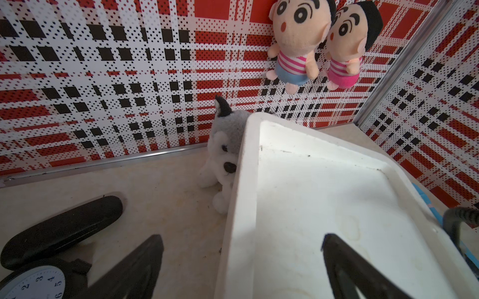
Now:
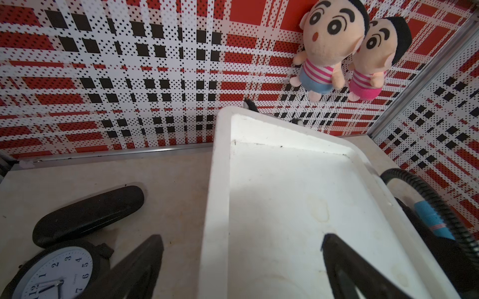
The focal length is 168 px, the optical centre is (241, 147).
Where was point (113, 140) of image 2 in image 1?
[89, 150]
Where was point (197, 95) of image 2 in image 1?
[173, 96]
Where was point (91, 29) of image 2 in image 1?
[45, 36]
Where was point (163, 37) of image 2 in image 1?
[126, 39]
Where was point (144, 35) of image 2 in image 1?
[105, 38]
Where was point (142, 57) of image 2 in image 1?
[107, 61]
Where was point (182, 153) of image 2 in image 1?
[164, 158]
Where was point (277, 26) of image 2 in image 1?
[247, 19]
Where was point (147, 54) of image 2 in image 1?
[112, 58]
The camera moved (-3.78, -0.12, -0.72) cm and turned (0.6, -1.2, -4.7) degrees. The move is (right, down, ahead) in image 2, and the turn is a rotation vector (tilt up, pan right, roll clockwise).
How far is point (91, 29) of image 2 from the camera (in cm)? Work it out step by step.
In image 1: (45, 36)
Lens distortion: small, but non-square pixels can throw off triangulation
Depth by eye: about 27.2 cm
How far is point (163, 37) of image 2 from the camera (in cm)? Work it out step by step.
In image 1: (126, 39)
Lens distortion: small, but non-square pixels can throw off triangulation
Depth by eye: about 31.0 cm
